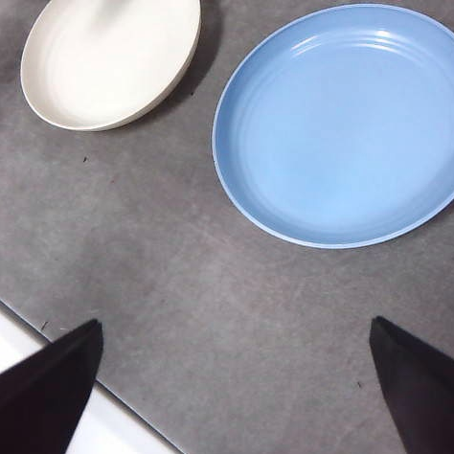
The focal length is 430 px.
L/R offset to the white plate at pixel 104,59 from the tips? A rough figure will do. Relative to the jaws, the side-to-side position of the white plate at pixel 104,59 is 5 in to the left.
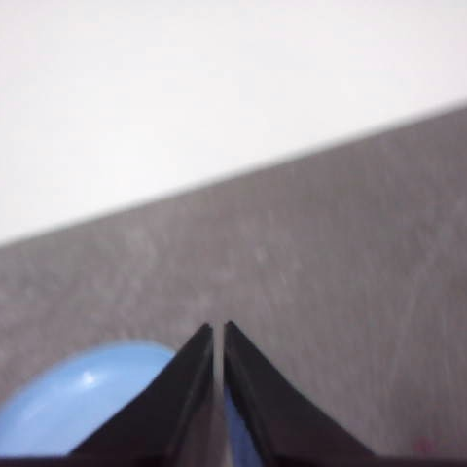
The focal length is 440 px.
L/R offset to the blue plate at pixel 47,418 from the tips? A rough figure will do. Relative to the jaws, the side-to-side position of the blue plate at pixel 47,418 is 6 in to the left.
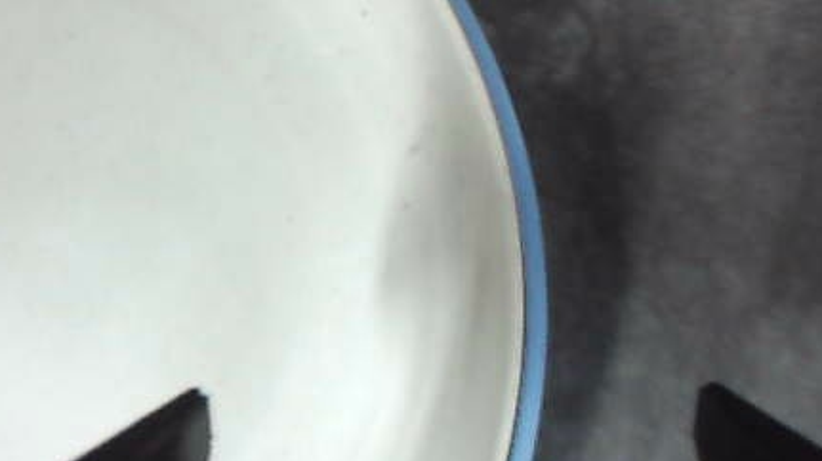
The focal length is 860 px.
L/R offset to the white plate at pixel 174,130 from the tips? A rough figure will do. Relative to the jaws, the side-to-side position of the white plate at pixel 174,130 is 2 in to the left.
